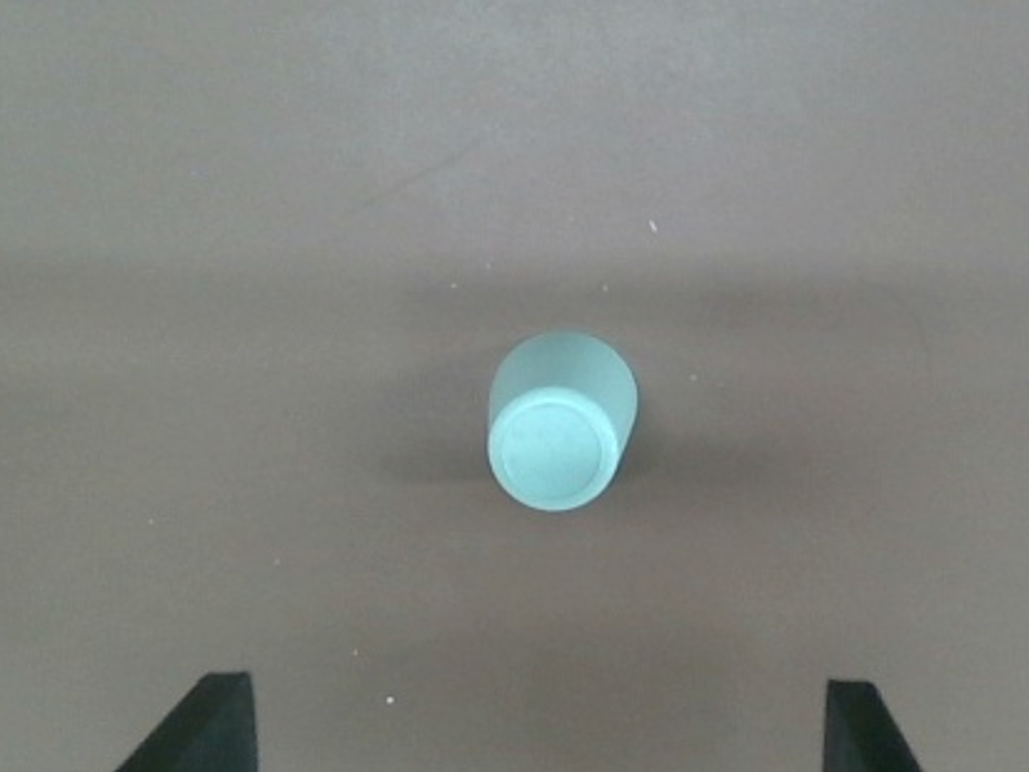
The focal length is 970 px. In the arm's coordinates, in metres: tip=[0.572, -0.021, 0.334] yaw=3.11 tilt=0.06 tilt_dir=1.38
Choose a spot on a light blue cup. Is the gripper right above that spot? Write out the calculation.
Light blue cup: at (565, 398)
Going straight down, the gripper lands at: (589, 368)
Error right in the picture ≈ -0.010 m
Error up in the picture ≈ -0.006 m
Picture right, in the arm's axes = (cos(yaw), sin(yaw)) = (cos(3.11), sin(3.11)) = (-1.000, 0.032)
Picture up, in the arm's axes = (-sin(yaw), cos(yaw)) = (-0.032, -1.000)
Move = error right × picture right + error up × picture up = -0.010 × (-1.000, 0.032) + (-0.006) × (-0.032, -1.000) = (0.010, 0.006) m
New position = tip + move = (0.572, -0.021) + (0.010, 0.006) = (0.582, -0.015) m
Length of the move = √(0.010² + 0.006²) = 0.012 m
Lined up (within 0.02 m)? 0.012 < 0.02, so yes
